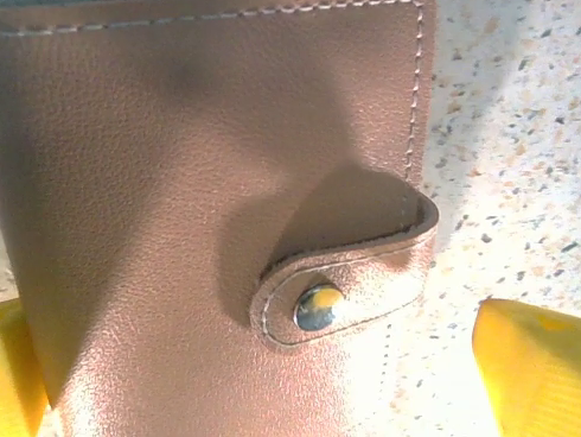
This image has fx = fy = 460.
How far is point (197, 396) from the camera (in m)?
0.083
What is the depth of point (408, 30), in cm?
7.6
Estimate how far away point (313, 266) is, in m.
0.078
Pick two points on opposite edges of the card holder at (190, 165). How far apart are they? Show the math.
Physical size ≈ 7.5 cm
Opposite edges: (2, 231), (435, 206)
Size in pixels = √((435 − 2)² + (231 − 206)²) = 434 px
